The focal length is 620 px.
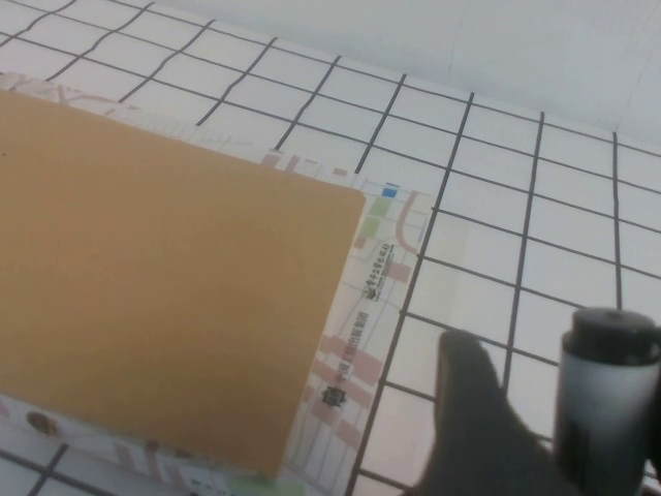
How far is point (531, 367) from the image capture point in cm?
27.2

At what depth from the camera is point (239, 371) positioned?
0.224 m

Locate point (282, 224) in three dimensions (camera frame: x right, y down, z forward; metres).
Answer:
(-0.018, -0.014, 0.278)

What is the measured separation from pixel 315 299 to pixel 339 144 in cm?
15.5

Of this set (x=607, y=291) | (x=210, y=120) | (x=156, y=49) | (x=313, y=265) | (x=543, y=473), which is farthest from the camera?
(x=156, y=49)

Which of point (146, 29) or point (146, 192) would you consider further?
point (146, 29)

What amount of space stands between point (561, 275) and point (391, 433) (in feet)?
0.445

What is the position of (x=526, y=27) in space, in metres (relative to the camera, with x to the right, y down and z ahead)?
(0.129, -0.145, 0.399)

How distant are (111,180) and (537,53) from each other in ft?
0.921

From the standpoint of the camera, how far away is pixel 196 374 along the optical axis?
223 mm

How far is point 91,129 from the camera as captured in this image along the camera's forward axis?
31.6 centimetres

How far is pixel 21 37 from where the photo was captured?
1.401 feet

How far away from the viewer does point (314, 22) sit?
0.447m

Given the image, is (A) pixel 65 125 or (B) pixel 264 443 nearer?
(B) pixel 264 443

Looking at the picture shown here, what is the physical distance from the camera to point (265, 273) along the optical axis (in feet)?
0.843

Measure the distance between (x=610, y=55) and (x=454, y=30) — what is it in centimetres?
9.8

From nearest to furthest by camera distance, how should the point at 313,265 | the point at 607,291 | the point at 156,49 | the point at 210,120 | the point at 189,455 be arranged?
the point at 189,455 → the point at 313,265 → the point at 607,291 → the point at 210,120 → the point at 156,49

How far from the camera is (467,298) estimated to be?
29.8 centimetres

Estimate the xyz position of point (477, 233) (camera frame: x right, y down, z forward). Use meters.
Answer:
(0.083, -0.012, 0.333)

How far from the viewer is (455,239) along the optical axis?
0.328m

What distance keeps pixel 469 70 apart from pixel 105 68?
0.242 metres

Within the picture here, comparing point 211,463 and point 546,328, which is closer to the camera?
point 211,463

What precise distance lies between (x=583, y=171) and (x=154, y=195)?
10.19 inches
